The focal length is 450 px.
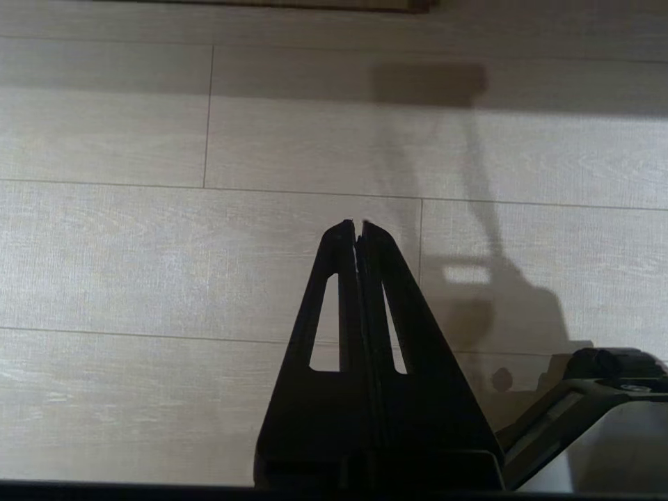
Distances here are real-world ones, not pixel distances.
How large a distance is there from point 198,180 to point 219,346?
21.9 cm

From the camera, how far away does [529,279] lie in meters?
0.594

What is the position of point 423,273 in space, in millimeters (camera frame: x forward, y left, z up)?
(592, -115, -29)

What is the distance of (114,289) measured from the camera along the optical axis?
58.3 centimetres

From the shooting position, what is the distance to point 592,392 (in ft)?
1.219

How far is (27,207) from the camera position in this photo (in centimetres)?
58.7

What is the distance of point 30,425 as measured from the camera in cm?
57.2

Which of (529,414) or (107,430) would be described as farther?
(107,430)

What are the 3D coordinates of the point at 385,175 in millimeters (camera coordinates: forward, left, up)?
(598, -67, 99)

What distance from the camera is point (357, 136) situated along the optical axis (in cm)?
59.9

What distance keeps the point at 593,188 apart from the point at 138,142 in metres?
0.601

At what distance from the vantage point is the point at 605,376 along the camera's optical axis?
481 mm

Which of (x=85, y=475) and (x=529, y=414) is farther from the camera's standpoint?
(x=85, y=475)

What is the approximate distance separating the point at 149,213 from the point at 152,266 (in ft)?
0.233

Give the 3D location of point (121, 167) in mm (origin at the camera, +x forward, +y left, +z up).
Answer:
(591, 283, 111)

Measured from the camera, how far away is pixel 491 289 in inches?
23.34

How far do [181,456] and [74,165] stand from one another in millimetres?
409

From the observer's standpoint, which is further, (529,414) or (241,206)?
(241,206)

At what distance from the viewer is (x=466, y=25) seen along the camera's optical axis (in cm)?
60.8

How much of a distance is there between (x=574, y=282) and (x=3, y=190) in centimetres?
76.4

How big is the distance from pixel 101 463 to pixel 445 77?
677 millimetres
